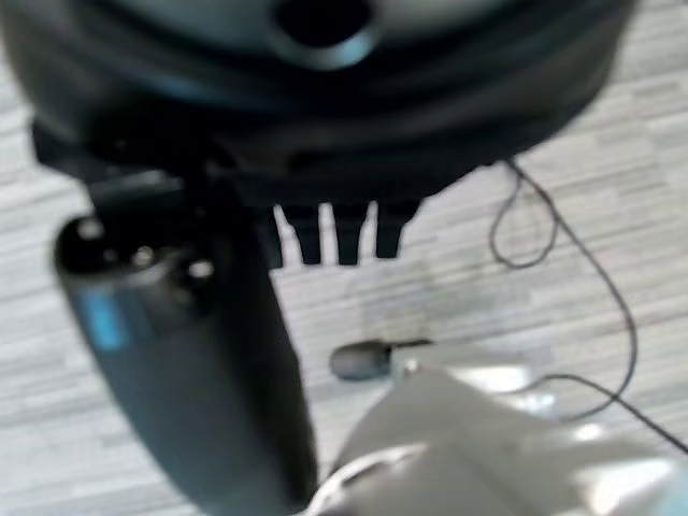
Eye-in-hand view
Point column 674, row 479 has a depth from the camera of 12.6 cm.
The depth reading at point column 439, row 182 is 7.2 cm.
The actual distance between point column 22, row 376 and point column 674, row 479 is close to 97.6 cm.
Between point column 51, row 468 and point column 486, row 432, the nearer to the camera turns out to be point column 486, row 432.
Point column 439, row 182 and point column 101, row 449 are 82.3 cm apart.
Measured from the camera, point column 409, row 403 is 14.9 cm away.
